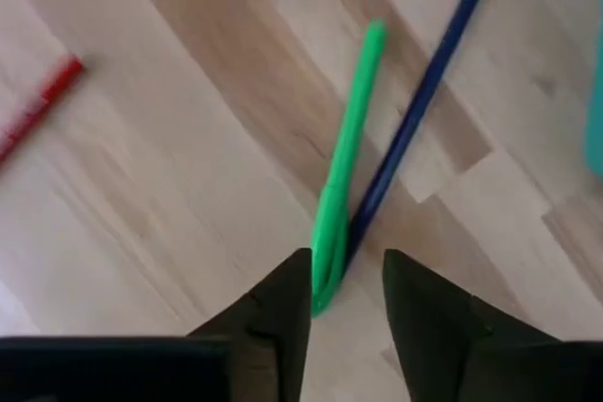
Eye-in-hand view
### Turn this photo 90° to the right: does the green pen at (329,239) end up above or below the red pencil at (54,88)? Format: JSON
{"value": "below"}

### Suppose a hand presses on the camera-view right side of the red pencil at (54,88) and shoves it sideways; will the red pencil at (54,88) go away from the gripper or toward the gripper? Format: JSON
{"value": "away from the gripper"}

